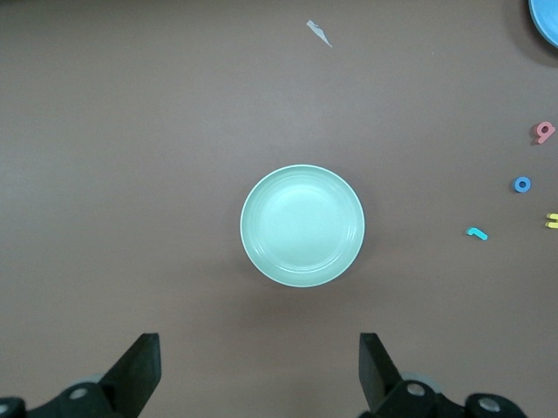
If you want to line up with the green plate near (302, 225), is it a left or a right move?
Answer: right
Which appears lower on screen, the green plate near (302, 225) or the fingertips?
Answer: the fingertips
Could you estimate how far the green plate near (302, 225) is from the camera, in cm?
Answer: 55.8
